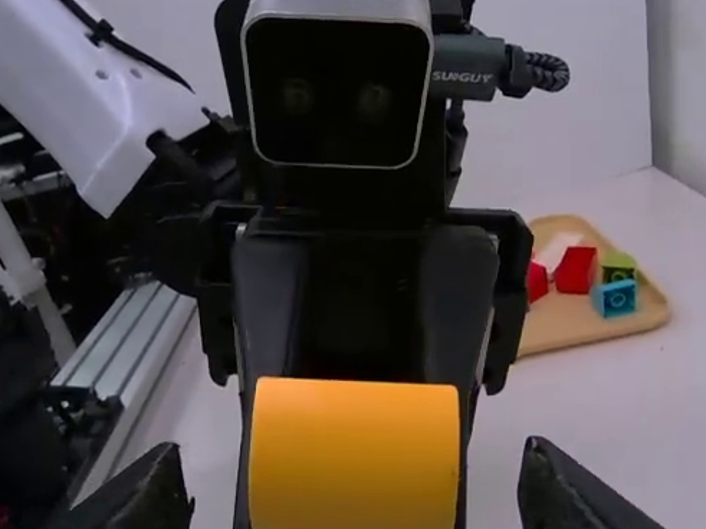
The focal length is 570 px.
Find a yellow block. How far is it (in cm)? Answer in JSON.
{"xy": [353, 459], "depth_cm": 8.5}
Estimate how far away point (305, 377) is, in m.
0.127
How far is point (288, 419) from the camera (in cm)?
8.7
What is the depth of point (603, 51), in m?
0.730
